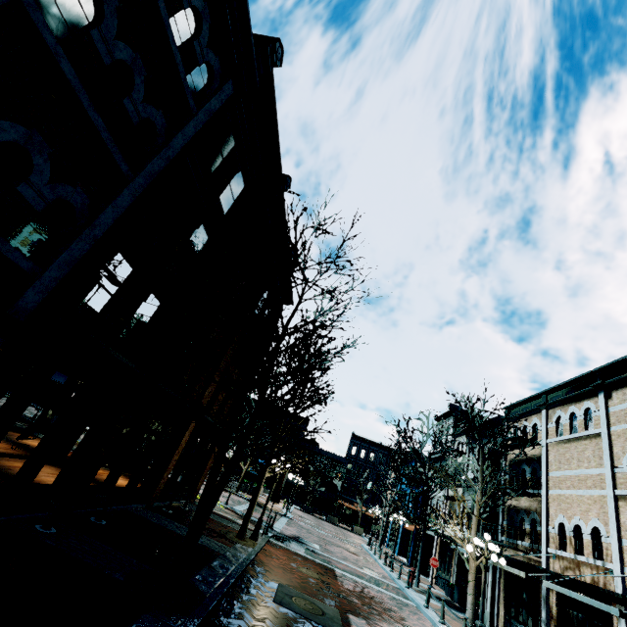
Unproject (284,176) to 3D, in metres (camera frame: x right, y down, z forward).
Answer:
(-1.33, -6.28, 14.40)

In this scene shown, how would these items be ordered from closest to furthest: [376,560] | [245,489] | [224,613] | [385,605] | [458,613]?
1. [224,613]
2. [385,605]
3. [458,613]
4. [376,560]
5. [245,489]

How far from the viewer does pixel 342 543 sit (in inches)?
1063

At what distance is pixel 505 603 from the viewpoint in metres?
16.4

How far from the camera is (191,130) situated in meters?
7.40

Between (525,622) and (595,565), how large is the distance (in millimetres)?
5601

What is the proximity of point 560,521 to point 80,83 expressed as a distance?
22.1 meters

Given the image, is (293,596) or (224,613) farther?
(293,596)

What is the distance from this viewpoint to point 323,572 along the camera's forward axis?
1423 centimetres

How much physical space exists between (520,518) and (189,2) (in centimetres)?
2480

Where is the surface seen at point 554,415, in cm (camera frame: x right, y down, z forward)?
(1308, 557, 1705)

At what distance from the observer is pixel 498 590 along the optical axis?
16.9 m

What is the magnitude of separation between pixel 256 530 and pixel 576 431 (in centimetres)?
1610

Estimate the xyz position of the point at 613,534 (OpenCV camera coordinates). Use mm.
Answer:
(11179, 8225, 11672)

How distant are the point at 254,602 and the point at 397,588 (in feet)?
44.4

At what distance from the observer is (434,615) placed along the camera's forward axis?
13945 mm

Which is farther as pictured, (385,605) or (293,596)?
(385,605)

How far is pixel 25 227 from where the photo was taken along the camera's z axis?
498 cm

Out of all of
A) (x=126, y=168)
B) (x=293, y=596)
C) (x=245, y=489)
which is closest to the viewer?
(x=126, y=168)

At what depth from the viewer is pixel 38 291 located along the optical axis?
5145mm

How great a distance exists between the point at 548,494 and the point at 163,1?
2293 cm

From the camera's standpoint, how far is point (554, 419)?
55.6ft

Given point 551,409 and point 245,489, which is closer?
point 551,409
